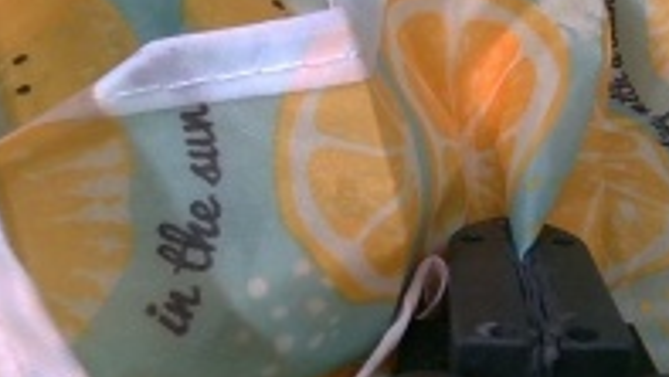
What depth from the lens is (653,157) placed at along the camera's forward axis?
0.404ft

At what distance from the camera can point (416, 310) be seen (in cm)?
9.9

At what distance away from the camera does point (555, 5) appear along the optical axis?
0.352 feet

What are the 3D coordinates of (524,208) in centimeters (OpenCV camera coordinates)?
(2.7, 0.3, 10.3)

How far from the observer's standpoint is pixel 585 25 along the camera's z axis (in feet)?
0.343

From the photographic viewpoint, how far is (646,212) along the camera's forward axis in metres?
0.119

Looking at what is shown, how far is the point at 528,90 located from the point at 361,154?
2.8cm

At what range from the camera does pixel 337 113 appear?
4.09 inches

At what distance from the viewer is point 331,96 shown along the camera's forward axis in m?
0.105

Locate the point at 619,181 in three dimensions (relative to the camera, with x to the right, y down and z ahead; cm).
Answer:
(5.0, -0.1, 12.4)

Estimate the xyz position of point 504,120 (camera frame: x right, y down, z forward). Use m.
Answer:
(0.026, -0.010, 0.112)

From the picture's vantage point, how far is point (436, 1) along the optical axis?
114 mm

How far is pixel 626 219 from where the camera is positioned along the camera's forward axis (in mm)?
120
